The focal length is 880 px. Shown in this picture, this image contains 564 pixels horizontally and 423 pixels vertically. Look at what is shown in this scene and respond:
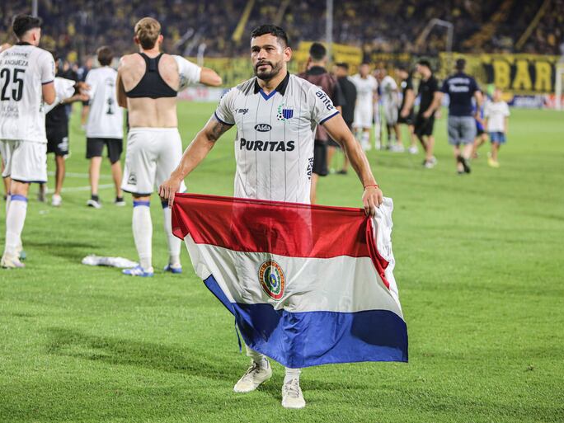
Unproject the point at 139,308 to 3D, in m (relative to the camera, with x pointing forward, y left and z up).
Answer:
(7.21, 1.16, -0.79)

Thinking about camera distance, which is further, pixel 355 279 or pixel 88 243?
pixel 88 243

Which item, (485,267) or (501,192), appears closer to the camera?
(485,267)

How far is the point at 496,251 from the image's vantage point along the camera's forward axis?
10.3 metres

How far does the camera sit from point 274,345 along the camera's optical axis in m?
5.19

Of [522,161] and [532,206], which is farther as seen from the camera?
[522,161]

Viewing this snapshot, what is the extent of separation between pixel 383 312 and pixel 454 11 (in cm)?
6134

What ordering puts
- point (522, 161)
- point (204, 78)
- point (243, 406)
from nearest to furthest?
point (243, 406)
point (204, 78)
point (522, 161)

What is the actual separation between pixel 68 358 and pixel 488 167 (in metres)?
16.0

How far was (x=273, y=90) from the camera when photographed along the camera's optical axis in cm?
511

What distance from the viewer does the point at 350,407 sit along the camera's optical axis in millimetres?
4987

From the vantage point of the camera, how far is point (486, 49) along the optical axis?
60.6 metres

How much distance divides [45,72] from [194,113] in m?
30.6

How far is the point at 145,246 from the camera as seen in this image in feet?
27.5

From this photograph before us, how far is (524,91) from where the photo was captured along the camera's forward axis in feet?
184

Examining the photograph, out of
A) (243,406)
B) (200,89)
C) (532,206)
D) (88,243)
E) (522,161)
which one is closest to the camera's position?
(243,406)

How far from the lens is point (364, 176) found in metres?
5.01

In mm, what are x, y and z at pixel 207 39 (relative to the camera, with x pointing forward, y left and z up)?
(60972, 5154, 11844)

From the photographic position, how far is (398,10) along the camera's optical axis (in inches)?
2486

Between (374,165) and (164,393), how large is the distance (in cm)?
1566

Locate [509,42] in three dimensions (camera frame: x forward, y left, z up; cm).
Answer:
(6071, -1559, 1160)

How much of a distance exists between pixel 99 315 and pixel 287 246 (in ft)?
7.98

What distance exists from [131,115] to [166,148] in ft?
1.47
